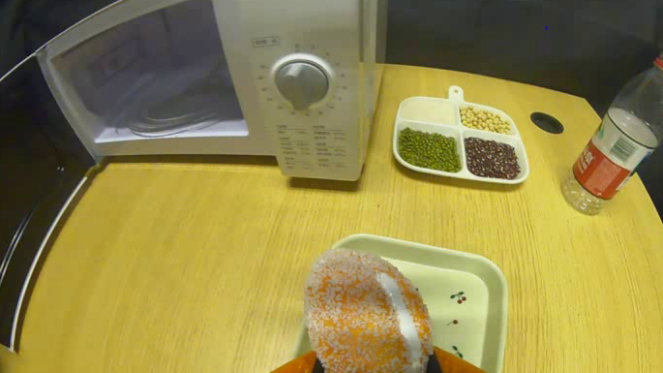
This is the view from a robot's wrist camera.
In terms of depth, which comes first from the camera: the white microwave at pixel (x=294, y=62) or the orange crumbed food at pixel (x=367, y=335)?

orange crumbed food

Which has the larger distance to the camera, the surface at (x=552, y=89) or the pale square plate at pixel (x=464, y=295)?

surface at (x=552, y=89)

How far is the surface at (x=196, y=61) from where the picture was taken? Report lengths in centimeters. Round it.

45

